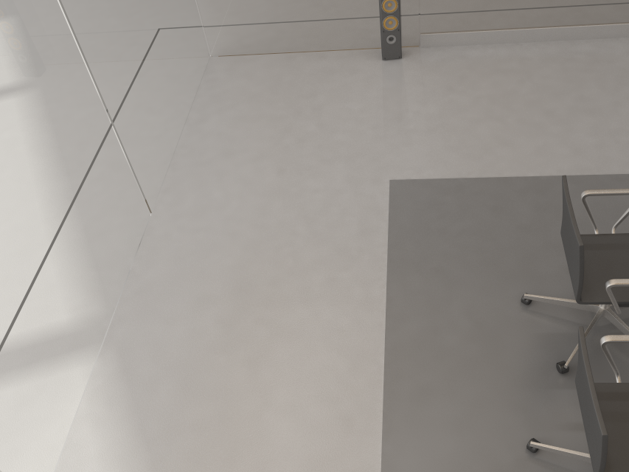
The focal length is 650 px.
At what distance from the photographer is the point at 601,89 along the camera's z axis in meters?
4.54

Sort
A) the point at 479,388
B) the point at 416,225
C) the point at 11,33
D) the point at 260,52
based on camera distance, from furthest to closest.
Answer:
the point at 260,52, the point at 416,225, the point at 479,388, the point at 11,33

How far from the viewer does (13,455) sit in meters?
2.75

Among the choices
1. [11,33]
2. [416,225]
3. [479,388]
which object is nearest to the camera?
[11,33]

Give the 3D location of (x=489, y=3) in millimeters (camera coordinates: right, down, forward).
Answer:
(1306, -1737, 4882)

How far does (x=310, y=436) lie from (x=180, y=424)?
2.09 feet

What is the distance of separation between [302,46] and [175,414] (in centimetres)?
326

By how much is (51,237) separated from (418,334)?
1.84m

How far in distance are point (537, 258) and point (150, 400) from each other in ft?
7.15

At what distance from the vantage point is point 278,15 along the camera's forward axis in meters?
5.15

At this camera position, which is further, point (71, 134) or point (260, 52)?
point (260, 52)

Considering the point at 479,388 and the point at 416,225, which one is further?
the point at 416,225

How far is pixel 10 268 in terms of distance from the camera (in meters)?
2.77

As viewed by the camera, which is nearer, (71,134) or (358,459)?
(358,459)

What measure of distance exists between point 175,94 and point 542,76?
2.64m

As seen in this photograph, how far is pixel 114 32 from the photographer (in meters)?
3.76

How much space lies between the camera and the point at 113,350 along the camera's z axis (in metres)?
3.50

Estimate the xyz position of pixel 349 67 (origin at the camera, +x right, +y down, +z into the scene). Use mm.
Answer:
(271, -1312, 5121)

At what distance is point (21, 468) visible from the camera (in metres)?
2.80

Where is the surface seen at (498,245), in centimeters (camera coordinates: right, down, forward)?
(104, 5, 367)

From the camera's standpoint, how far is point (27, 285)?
2881mm

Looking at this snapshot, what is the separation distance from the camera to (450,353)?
3.22 metres

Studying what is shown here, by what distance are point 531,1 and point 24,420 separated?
4.30m
